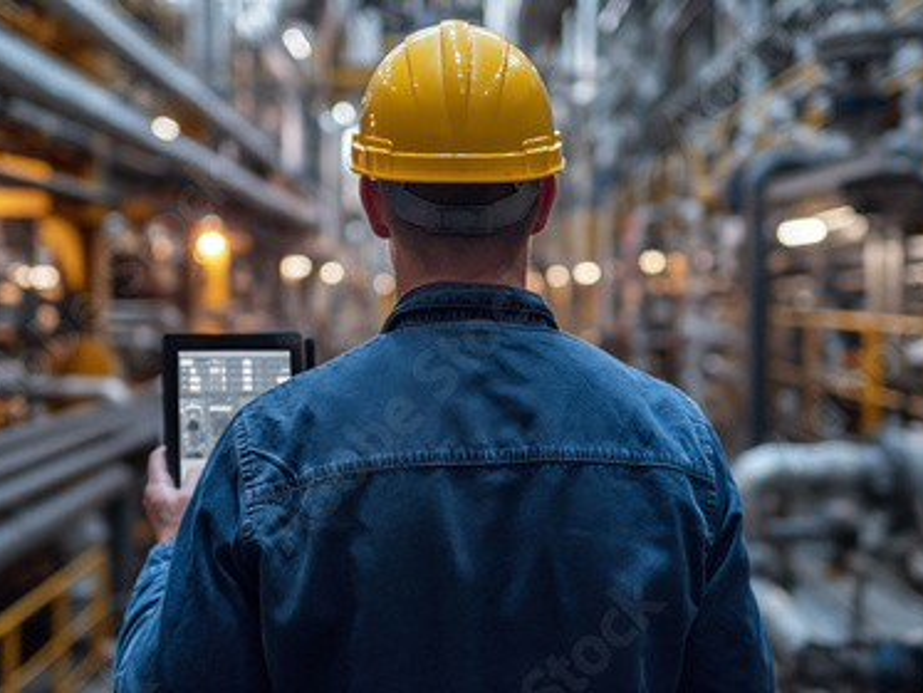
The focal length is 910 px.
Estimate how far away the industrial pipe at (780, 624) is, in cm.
409.8
